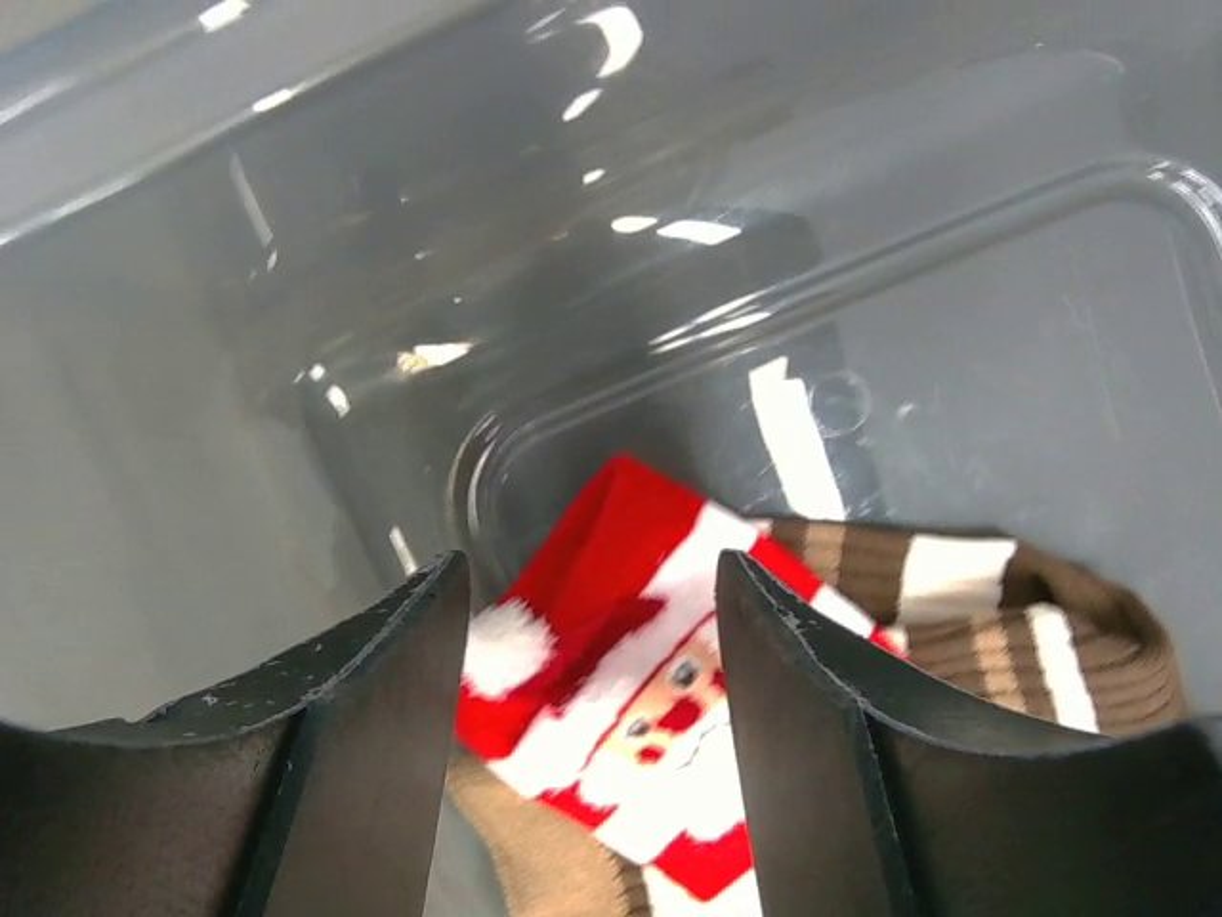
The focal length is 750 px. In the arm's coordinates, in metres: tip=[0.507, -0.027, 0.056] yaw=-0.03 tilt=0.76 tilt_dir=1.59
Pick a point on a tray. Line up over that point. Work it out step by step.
Tray: pixel (802, 314)
Spot straight below the gripper: (595, 552)
Error right in the picture ≈ 0.045 m
Error up in the picture ≈ 0.051 m
Picture right, in the arm's axes = (cos(yaw), sin(yaw)) = (cos(-0.03), sin(-0.03)) = (1.000, -0.030)
Picture up, in the arm's axes = (-sin(yaw), cos(yaw)) = (0.030, 1.000)
Move = error right · picture right + error up · picture up = 0.045 · (1.000, -0.030) + 0.051 · (0.030, 1.000) = (0.047, 0.050) m
Goal = tip + move = (0.507, -0.027) + (0.047, 0.050) = (0.554, 0.023) m
Length of the move = √(0.047² + 0.050²) = 0.069 m
Lined up to begin with (within 0.02 m)? 0.069 ≥ 0.02, so no
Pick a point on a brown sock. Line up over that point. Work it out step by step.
Brown sock: pixel (976, 591)
Spot straight below the gripper: (595, 552)
Error right in the picture ≈ 0.086 m
Error up in the picture ≈ -0.010 m
Picture right, in the arm's axes = (cos(yaw), sin(yaw)) = (cos(-0.03), sin(-0.03)) = (1.000, -0.030)
Picture up, in the arm's axes = (-sin(yaw), cos(yaw)) = (0.030, 1.000)
Move = error right · picture right + error up · picture up = 0.086 · (1.000, -0.030) + (-0.010) · (0.030, 1.000) = (0.086, -0.013) m
Goal = tip + move = (0.507, -0.027) + (0.086, -0.013) = (0.593, -0.040) m
Length of the move = √(0.086² + (-0.013)²) = 0.087 m
Lined up to begin with (within 0.02 m)? 0.087 ≥ 0.02, so no
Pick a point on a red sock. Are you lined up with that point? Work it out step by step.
Red sock: pixel (650, 707)
Spot straight below the gripper: (595, 552)
Error right in the picture ≈ 0.012 m
Error up in the picture ≈ -0.033 m
Picture right, in the arm's axes = (cos(yaw), sin(yaw)) = (cos(-0.03), sin(-0.03)) = (1.000, -0.030)
Picture up, in the arm's axes = (-sin(yaw), cos(yaw)) = (0.030, 1.000)
Move = error right · picture right + error up · picture up = 0.012 · (1.000, -0.030) + (-0.033) · (0.030, 1.000) = (0.011, -0.033) m
Goal = tip + move = (0.507, -0.027) + (0.011, -0.033) = (0.518, -0.060) m
Length of the move = √(0.011² + (-0.033)²) = 0.035 m
Lined up (within 0.02 m)? 0.035 ≥ 0.02, so no
